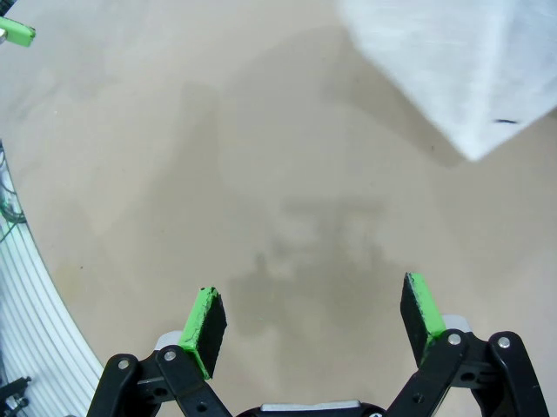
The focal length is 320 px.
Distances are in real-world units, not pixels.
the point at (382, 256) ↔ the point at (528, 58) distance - 28.6 centimetres
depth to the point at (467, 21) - 25.1 centimetres
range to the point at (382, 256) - 24.6 centimetres
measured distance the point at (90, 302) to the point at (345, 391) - 26.1 centimetres
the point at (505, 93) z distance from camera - 24.2 centimetres
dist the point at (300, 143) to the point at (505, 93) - 21.8 centimetres
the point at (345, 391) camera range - 24.1 centimetres
